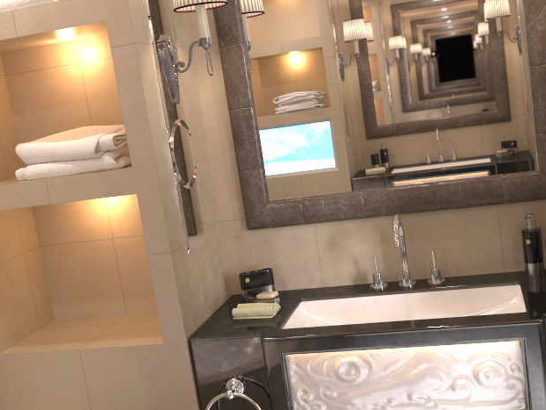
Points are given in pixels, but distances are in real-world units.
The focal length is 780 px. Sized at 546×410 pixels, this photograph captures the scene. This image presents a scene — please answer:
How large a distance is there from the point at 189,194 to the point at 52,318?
824mm

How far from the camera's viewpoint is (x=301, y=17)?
2673mm

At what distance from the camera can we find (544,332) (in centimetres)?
214

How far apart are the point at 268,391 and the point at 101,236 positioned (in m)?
0.90

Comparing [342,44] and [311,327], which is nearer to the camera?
[311,327]

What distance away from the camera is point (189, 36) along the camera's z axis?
9.15ft

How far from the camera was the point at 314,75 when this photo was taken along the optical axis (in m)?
2.70

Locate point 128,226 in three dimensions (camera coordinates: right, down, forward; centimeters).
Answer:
(-53, 8, 285)

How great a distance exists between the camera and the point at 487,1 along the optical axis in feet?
8.27

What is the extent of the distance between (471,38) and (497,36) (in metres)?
0.08

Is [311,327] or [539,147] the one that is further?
[539,147]

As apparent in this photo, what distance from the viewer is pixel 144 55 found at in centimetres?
239

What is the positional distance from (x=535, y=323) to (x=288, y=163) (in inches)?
40.8

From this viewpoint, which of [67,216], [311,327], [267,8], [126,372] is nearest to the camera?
[311,327]

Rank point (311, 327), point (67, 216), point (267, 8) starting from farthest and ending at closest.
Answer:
1. point (67, 216)
2. point (267, 8)
3. point (311, 327)

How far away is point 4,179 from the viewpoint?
2.79 metres

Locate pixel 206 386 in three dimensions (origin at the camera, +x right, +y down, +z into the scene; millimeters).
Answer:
(-211, 580, 2471)

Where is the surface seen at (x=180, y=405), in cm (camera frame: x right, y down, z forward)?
(-30, 65, 250)

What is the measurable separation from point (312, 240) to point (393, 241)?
1.33 ft

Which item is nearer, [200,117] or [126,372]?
[126,372]

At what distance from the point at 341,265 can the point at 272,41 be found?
2.72 feet

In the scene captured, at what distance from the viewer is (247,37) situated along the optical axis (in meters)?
2.73

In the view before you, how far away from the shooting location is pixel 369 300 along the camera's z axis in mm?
2670
